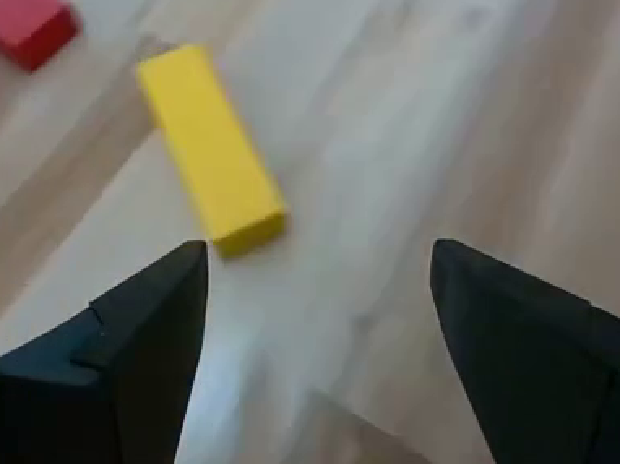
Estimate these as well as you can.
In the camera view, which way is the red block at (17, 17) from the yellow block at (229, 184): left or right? left
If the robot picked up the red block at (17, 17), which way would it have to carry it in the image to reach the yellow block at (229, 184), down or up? down
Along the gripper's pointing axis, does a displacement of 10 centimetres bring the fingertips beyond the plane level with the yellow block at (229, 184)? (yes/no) yes
